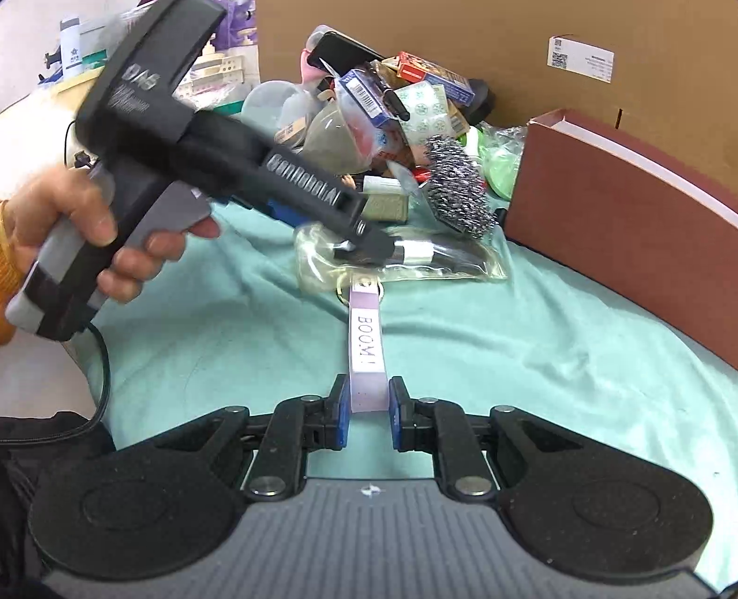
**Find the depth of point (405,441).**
9.5 centimeters

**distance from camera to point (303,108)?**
36.5 centimeters

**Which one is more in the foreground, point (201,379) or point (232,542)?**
point (232,542)

